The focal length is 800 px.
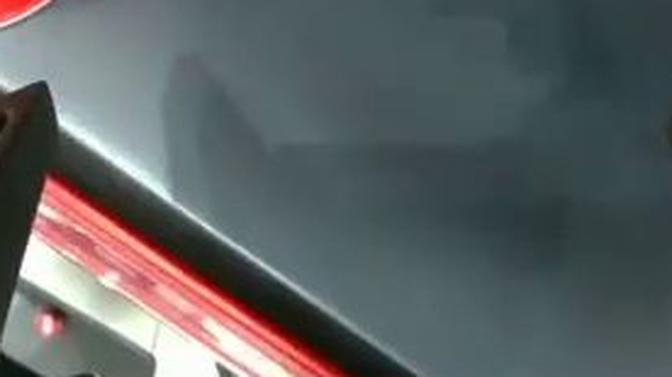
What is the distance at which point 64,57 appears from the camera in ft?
0.558

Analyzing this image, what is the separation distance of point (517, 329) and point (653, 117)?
0.057 m

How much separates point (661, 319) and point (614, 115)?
4.7 cm

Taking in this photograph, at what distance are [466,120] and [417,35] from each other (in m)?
0.022

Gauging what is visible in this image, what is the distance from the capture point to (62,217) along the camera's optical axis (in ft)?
0.573

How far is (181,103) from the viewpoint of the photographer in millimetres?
172

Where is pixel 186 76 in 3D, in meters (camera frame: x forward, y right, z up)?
(0.172, -0.033, 0.024)

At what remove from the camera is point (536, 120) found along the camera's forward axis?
181mm

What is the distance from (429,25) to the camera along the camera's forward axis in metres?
0.178

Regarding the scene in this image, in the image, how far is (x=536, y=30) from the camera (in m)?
0.181

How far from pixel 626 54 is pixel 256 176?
3.47 inches

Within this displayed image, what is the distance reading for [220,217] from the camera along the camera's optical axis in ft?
0.569

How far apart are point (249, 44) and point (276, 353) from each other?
68 mm

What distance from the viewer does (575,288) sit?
0.182 m

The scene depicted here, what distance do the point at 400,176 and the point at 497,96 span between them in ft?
0.093

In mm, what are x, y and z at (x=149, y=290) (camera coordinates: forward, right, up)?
(177, -41, -22)

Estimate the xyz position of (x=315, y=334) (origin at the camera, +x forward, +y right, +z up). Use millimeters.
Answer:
(177, -5, -32)

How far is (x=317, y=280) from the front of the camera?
0.576ft
